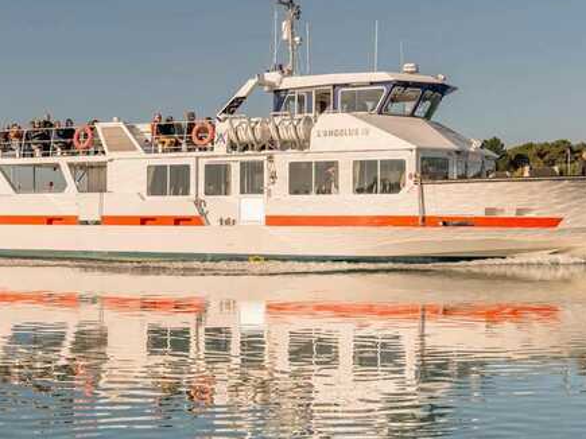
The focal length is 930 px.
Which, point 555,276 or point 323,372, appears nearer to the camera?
point 323,372

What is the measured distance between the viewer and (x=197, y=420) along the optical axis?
10358 mm

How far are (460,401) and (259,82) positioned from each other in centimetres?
2646

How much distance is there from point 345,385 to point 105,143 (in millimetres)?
29124

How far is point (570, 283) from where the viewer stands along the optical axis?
1074 inches

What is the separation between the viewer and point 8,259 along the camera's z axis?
136 ft

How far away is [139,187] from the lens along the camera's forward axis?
1521 inches

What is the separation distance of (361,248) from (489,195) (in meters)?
5.23

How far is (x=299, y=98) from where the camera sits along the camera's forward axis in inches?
1410

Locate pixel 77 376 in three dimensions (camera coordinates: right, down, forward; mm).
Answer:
(-2993, 2183, 13184)

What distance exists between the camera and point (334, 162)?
34237mm

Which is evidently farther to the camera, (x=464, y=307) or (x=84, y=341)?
(x=464, y=307)

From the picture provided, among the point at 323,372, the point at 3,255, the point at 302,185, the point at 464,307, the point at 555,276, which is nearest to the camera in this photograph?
the point at 323,372

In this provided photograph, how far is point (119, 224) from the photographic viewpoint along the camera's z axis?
128 feet

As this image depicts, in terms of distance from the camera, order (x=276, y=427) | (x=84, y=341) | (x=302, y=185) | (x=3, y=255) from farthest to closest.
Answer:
(x=3, y=255) > (x=302, y=185) > (x=84, y=341) > (x=276, y=427)

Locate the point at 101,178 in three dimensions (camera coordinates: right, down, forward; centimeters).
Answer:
(-818, -176, 4051)

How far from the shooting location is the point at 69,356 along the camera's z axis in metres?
15.0

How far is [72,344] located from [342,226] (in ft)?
61.1

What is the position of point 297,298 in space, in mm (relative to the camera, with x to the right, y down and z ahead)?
(106, 2022, 24035)

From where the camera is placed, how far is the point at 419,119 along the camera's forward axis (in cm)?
3504

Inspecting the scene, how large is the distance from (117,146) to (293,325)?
904 inches

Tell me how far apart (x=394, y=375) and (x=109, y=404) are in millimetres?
4043

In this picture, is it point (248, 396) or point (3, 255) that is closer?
point (248, 396)
